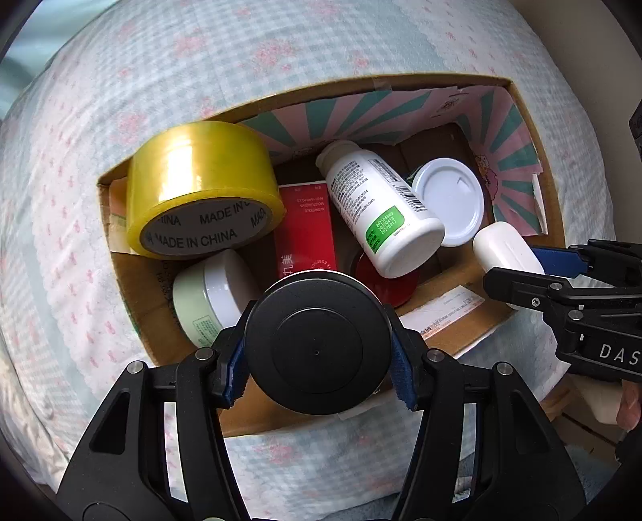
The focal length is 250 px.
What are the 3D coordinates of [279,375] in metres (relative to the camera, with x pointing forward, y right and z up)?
(0.072, -0.014, -0.042)

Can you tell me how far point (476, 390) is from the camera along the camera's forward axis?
0.060m

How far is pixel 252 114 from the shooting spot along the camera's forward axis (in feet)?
0.367

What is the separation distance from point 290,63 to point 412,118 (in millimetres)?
137

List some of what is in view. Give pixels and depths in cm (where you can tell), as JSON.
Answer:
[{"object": "yellow tape roll", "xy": [200, 188], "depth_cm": 9.7}, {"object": "white-lidded jar", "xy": [449, 200], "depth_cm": 16.9}, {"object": "red carton", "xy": [306, 232], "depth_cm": 16.8}, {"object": "white bottle", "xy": [381, 212], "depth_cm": 13.5}, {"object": "cardboard box", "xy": [555, 200]}, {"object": "pale green jar", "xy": [209, 294], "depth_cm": 13.6}]

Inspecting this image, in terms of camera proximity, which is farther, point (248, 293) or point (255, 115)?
point (248, 293)

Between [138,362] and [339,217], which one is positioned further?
[339,217]

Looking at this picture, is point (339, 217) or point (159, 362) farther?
point (339, 217)

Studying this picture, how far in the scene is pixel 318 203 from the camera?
170 mm

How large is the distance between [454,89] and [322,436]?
1.132 ft

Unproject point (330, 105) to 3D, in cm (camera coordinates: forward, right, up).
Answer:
(12.8, 0.5, 8.2)

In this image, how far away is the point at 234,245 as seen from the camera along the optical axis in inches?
6.72

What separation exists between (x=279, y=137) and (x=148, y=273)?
0.395ft

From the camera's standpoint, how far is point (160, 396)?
2.35 inches

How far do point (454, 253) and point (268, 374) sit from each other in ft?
0.702

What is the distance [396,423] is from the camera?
22.0 cm

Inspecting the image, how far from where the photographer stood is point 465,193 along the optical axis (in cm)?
17.0

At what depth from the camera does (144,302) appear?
115mm
